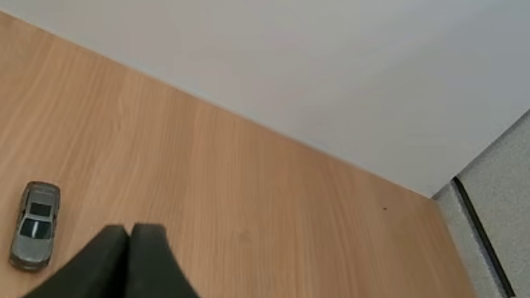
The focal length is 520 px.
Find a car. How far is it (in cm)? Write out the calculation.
Location: (41, 202)
Endpoints: (27, 271), (45, 182)
Size in the image = √((45 - 27)² + (271 - 182)²) = 91 px
Actual size ≈ 6.3 cm
Distance from the camera = focal length · actual size / size in the image = 520 · 6.3 / 91 = 36.0 cm
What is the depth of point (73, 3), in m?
0.52
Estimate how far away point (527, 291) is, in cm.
49.8
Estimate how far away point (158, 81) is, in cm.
56.3
